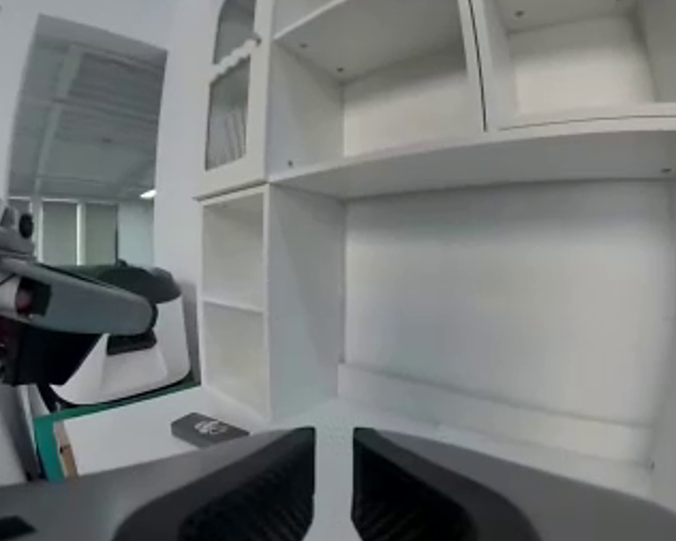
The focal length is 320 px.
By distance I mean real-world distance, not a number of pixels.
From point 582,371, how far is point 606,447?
0.487 ft

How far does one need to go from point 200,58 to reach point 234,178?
1122 mm

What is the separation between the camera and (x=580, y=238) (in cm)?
48.3

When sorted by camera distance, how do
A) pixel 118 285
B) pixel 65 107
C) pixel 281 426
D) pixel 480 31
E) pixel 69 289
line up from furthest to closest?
pixel 65 107, pixel 118 285, pixel 281 426, pixel 480 31, pixel 69 289

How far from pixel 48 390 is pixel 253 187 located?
90.0cm

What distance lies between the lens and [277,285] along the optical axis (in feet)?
2.11

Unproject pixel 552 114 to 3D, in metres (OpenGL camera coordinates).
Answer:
(0.245, 0.179, -0.310)

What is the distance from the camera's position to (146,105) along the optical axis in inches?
98.52

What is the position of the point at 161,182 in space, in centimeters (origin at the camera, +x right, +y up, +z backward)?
(-92.7, 46.5, -154.7)

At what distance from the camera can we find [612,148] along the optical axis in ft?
1.04

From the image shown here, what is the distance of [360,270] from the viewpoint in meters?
0.78

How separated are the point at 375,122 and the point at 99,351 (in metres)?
1.02

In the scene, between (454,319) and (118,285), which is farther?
(118,285)

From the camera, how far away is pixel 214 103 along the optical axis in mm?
733

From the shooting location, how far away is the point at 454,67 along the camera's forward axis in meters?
0.60

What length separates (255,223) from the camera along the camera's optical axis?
0.92 m

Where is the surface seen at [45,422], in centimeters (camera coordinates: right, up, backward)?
(-76.4, -39.6, -62.2)

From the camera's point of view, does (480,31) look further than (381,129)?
No

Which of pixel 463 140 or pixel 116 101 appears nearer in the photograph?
pixel 463 140

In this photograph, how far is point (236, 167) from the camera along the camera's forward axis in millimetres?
661

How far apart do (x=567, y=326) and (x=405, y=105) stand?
1.858 ft

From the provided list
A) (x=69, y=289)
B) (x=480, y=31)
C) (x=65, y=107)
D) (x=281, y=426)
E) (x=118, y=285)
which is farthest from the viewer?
(x=65, y=107)

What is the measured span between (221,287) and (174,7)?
78.90 inches
